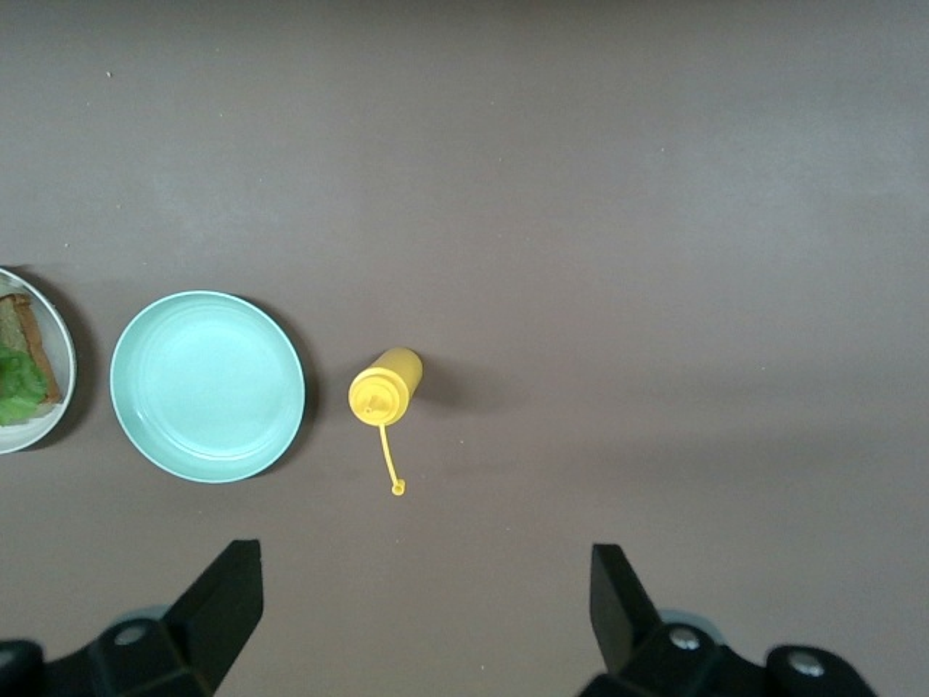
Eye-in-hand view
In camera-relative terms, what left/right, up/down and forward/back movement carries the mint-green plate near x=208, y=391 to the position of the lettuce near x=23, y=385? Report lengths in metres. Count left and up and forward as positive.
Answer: 0.181, 0.007, -0.018
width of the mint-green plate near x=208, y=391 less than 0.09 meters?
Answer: No.
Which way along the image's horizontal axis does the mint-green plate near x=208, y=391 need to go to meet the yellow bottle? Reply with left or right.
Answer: right
